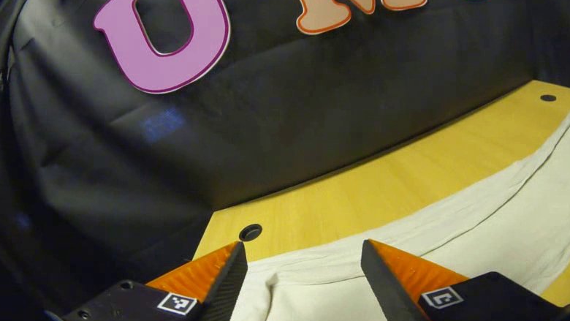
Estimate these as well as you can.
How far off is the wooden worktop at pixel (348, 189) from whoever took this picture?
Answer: About 0.442 meters.
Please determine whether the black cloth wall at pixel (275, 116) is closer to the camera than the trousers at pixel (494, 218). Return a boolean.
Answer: False
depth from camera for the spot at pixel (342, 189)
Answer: 0.451 meters.
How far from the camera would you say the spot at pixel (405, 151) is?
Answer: Estimated at 0.470 meters.
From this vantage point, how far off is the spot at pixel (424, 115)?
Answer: Approximately 0.469 meters.
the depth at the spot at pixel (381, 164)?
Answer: I'd estimate 0.469 meters.
